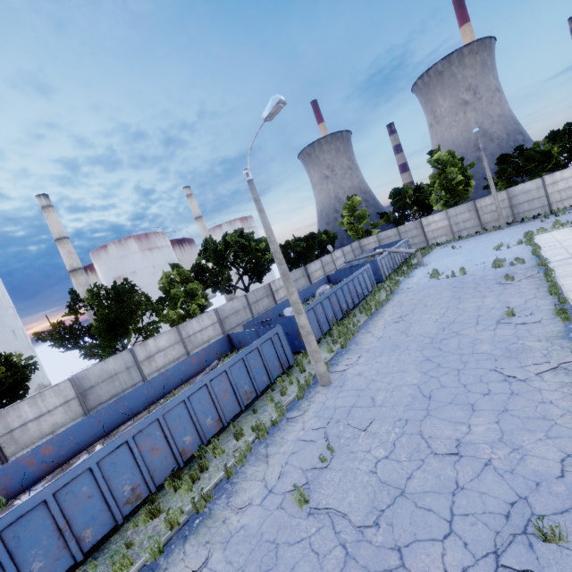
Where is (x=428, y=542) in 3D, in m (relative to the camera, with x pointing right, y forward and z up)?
(2.46, 4.94, -4.44)

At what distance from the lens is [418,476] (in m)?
6.20

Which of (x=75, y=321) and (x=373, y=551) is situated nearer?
(x=373, y=551)

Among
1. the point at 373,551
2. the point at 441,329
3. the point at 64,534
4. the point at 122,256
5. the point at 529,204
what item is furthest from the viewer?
the point at 122,256

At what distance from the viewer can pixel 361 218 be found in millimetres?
41688

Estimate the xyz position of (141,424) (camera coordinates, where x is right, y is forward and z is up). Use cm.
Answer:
(-442, 875, -422)

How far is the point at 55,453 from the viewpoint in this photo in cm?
1034

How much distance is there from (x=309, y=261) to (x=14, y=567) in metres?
29.4

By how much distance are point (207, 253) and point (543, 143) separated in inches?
1541

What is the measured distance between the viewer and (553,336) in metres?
9.23

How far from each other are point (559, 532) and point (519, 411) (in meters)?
3.13

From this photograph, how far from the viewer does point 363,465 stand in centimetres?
705

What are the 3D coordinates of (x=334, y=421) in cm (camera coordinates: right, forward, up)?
(154, 905, -429)

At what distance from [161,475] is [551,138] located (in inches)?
1753

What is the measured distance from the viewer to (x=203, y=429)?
33.6ft

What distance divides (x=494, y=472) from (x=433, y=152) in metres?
37.8

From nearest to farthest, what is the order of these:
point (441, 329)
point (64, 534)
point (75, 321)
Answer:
point (64, 534) → point (441, 329) → point (75, 321)

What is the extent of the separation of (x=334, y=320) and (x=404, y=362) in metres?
7.51

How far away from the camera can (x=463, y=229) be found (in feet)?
110

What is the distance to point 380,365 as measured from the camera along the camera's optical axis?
11562mm

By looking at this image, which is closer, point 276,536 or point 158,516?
point 276,536

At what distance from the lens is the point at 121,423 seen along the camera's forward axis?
12062 mm

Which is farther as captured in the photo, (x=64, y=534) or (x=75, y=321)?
(x=75, y=321)
